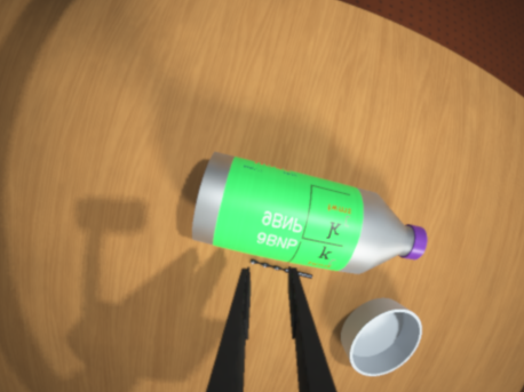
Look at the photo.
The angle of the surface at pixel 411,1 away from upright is 90°.
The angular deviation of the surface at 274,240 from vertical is 64°.
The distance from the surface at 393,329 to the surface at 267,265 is 16 cm.
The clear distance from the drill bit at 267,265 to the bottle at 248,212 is 2 cm.
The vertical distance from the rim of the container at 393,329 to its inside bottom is 3 cm.
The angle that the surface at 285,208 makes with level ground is 13°.
